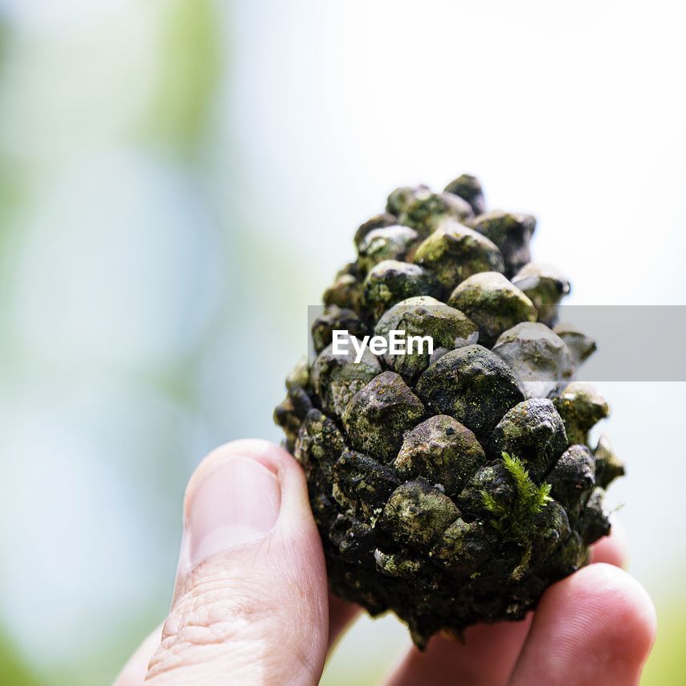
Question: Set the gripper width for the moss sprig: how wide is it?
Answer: 1.0 centimeters

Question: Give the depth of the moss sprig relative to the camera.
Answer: 12.5 centimeters

